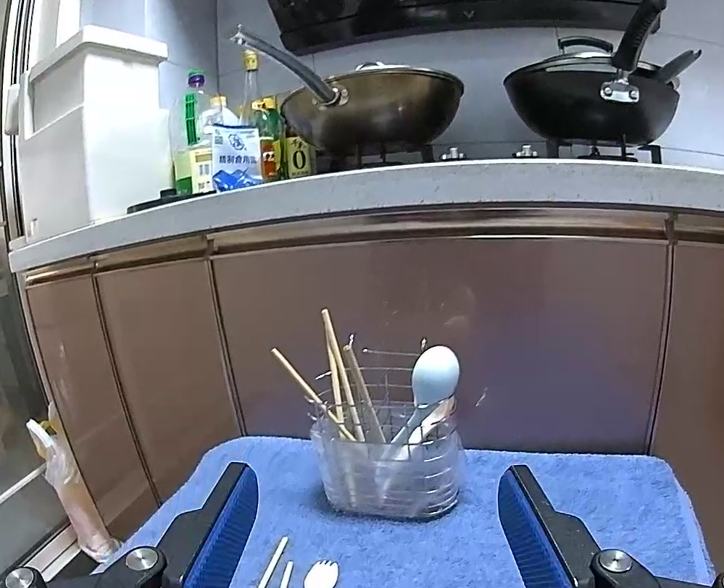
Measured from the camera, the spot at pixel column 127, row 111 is 67.8 centimetres away.
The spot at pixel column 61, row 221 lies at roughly 64.8 centimetres from the camera.
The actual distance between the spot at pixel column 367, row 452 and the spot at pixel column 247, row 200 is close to 32.3 centimetres.
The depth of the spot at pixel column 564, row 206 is 42.1 centimetres.
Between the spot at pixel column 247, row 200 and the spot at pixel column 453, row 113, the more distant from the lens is the spot at pixel column 453, row 113.
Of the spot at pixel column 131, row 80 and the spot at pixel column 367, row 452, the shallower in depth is the spot at pixel column 367, row 452.
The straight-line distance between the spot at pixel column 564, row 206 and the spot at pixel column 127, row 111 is 71.9 centimetres.
